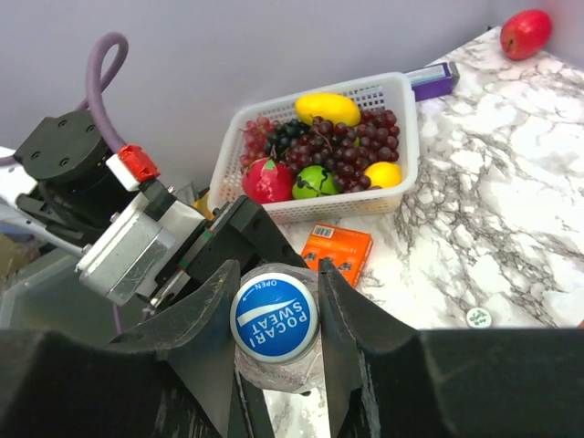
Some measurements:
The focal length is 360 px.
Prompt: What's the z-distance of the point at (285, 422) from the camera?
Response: 0.484m or so.

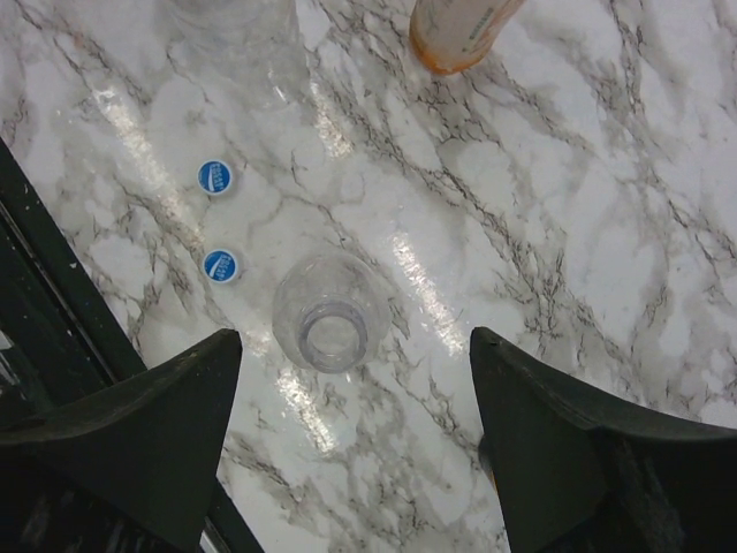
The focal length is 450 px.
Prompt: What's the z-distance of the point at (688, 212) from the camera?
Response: 0.401m or so.

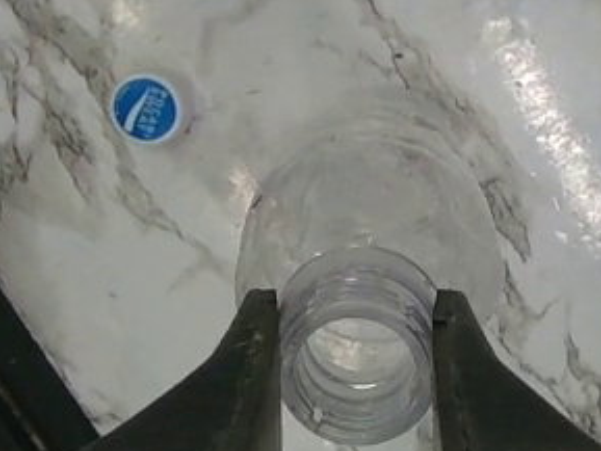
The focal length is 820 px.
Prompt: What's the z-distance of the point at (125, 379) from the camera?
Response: 0.376m or so.

